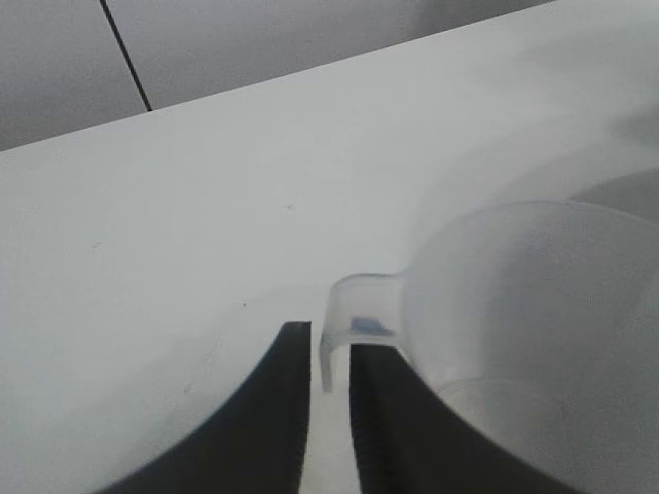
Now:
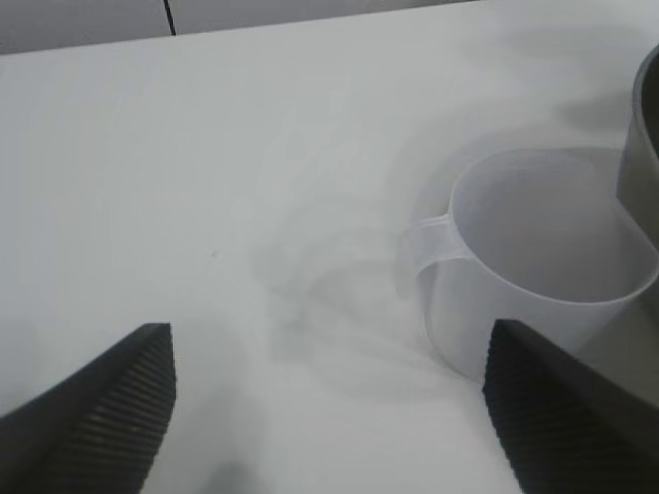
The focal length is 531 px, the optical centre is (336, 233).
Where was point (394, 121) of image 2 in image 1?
[411, 180]
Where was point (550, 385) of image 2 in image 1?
on the gripper
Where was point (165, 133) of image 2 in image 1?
[134, 237]
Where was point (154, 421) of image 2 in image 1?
on the gripper
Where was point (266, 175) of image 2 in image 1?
[257, 272]
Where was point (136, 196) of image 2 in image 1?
[96, 324]
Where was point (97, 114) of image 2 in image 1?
[56, 227]
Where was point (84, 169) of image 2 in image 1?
[36, 298]
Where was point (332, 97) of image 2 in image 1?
[331, 163]
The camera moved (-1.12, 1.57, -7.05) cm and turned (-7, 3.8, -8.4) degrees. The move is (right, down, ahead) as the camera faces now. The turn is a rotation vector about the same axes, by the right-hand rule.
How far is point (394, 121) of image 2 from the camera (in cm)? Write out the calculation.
Same point in image 1: (411, 180)
Lens distortion: small
With the camera's turn undone = (411, 180) rotated by (7, -3.8, 8.4) degrees = (388, 123)
Disparity in x = 388 − 394 = -6 px, too small to triangulate
Depth by eye ≈ 34.6 cm
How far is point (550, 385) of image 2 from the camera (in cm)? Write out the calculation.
Same point in image 1: it moves with the camera, so can't triangulate
Depth by eye ≈ 9.3 cm
